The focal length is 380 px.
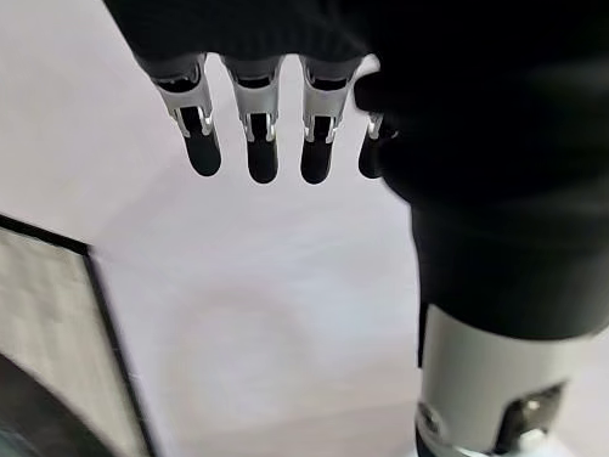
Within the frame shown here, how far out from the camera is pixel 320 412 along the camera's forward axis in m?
0.745

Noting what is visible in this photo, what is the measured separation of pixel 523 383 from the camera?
6.8 cm

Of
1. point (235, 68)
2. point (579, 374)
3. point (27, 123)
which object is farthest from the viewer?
point (27, 123)

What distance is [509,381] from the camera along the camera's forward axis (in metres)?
0.069

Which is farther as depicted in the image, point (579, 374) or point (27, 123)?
point (27, 123)

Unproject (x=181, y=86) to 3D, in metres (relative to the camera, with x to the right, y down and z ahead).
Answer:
(-0.043, -0.049, 0.135)

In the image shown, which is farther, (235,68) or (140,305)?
(140,305)

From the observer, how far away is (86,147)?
41.46 inches

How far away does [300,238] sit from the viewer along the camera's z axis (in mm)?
919

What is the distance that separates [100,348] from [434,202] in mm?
1178

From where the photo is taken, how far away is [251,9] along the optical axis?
66 mm

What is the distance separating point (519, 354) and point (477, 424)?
21 mm

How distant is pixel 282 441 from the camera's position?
0.749 m

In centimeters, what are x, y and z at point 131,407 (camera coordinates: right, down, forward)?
(-42.2, 44.1, 90.4)

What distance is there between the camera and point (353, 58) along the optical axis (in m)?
0.075

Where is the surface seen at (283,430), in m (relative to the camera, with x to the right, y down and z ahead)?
(-0.041, 0.415, 0.756)

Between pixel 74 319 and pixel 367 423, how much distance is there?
84.2 centimetres

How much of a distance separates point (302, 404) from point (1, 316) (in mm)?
745

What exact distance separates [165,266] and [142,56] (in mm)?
1010

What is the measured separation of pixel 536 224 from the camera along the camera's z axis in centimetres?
5.5

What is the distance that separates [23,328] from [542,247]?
114.4 centimetres

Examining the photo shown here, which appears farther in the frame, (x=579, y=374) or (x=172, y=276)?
(x=172, y=276)

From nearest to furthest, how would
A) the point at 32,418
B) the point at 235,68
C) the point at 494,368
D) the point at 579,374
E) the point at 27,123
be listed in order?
the point at 494,368, the point at 235,68, the point at 32,418, the point at 579,374, the point at 27,123
